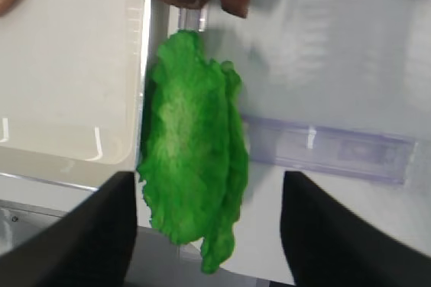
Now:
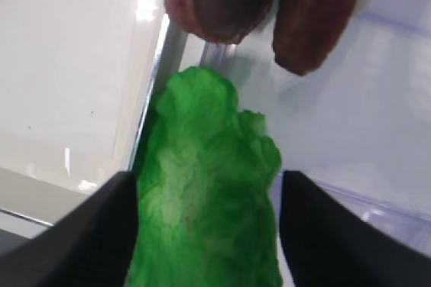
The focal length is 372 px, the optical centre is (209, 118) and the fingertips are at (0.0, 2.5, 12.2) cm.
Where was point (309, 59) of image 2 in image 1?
out of view
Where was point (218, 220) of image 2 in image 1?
[203, 133]
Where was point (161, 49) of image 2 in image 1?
[148, 27]
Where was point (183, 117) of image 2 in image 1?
[171, 73]
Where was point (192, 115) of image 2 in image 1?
[176, 69]
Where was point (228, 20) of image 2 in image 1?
out of view
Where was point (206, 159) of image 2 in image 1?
[189, 94]
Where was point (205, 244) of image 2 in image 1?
[197, 155]
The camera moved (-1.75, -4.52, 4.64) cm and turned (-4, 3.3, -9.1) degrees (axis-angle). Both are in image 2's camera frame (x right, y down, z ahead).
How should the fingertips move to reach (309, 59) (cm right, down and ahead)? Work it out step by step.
Match in image 1: out of view, so can't triangulate
Depth: about 11.5 cm
Right of the camera = (x - centre x) * depth / focal length = (309 - 209) * 11.5 / 372 = 3.1 cm
Down from the camera = (y - centre y) * depth / focal length = (59 - 118) * 11.5 / 372 = -1.8 cm
Offset = (right, down, depth) - fingertips = (3.1, -1.8, 11.5) - (0.0, 2.5, 12.2) = (3.1, -4.3, -0.7) cm
Between the fingers? no
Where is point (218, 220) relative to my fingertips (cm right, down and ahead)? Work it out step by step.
Match in image 1: (203, 133)
Lens distortion: small
With the camera's turn undone = (203, 133) rotated by (4, -3.3, 9.1) degrees = (181, 104)
Disparity in y = 104 - 220 = -116 px
Pixels from centre = 104 - 118 = -14 px
Depth = (focal length * move down - pixels from centre * move ahead) / disparity = (372 * (-4.52) - (-14) * 4.64) / (-116) = (-1681.44 - (-64.96)) / (-116) = -1616.48 / (-116) = 13.9 cm
Right of the camera = (x - centre x) * depth / focal length = (218 - 209) * 13.9 / 372 = 0.3 cm
Down from the camera = (y - centre y) * depth / focal length = (220 - 118) * 13.9 / 372 = 3.8 cm
Offset = (right, down, depth) - fingertips = (0.3, 3.8, 13.9) - (0.0, 2.5, 12.2) = (0.3, 1.3, 1.7) cm
Between the fingers? no
